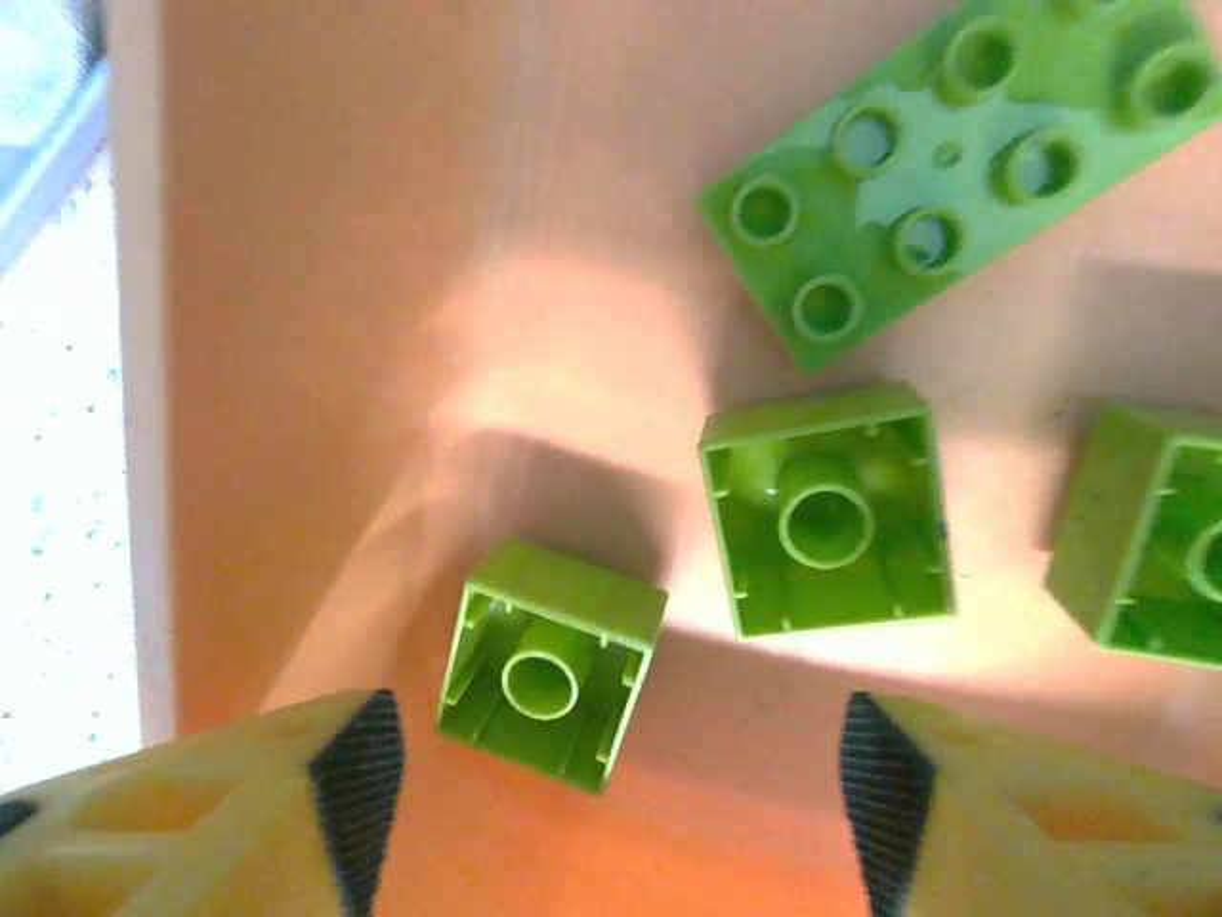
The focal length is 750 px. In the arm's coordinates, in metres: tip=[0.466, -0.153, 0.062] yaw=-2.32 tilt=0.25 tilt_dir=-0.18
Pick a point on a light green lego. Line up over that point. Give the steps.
Light green lego: pixel (558, 631)
Where the gripper would land: (646, 624)
Offset right in the picture ≈ -0.014 m
Offset up in the picture ≈ -0.004 m
Picture right, in the arm's axes = (cos(yaw), sin(yaw)) = (cos(-2.32), sin(-2.32)) = (-0.681, -0.732)
Picture up, in the arm's axes = (-sin(yaw), cos(yaw)) = (0.732, -0.681)
Move = offset right · picture right + offset up · picture up = -0.014 · (-0.681, -0.732) + (-0.004) · (0.732, -0.681) = (0.007, 0.013) m
Target = tip + move = (0.466, -0.153) + (0.007, 0.013) = (0.473, -0.140) m
Distance to move = √(0.007² + 0.013²) = 0.015 m
Lined up to begin with (within 0.02 m)? 0.015 < 0.02, so yes
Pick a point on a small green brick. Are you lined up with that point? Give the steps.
Small green brick: pixel (1012, 113)
Where the gripper would land: (646, 624)
Offset right in the picture ≈ 0.047 m
Offset up in the picture ≈ 0.075 m
Picture right, in the arm's axes = (cos(yaw), sin(yaw)) = (cos(-2.32), sin(-2.32)) = (-0.681, -0.732)
Picture up, in the arm's axes = (-sin(yaw), cos(yaw)) = (0.732, -0.681)
Move = offset right · picture right + offset up · picture up = 0.047 · (-0.681, -0.732) + 0.075 · (0.732, -0.681) = (0.023, -0.085) m
Target = tip + move = (0.466, -0.153) + (0.023, -0.085) = (0.489, -0.238) m
Distance to move = √(0.023² + (-0.085)²) = 0.088 m
Lined up (within 0.02 m)? 0.088 ≥ 0.02, so no
